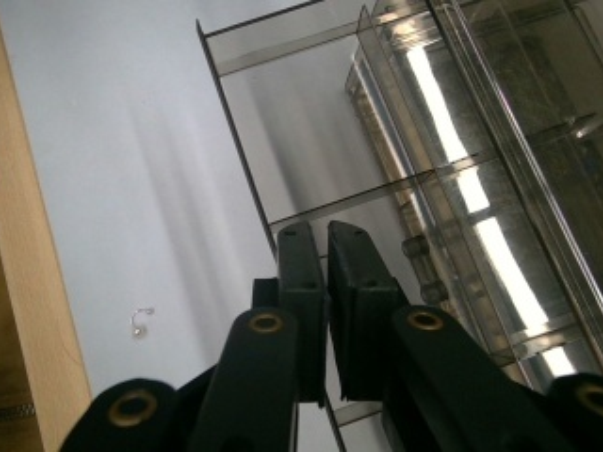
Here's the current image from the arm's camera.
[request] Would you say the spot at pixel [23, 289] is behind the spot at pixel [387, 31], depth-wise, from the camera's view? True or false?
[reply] True
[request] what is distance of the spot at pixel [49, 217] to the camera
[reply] 220 mm
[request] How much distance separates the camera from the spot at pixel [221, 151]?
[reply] 237 mm
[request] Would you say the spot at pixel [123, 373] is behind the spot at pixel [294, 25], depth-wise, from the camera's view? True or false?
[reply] False
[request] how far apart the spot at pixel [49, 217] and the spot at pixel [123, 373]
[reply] 95 mm
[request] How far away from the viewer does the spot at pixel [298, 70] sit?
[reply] 251 mm
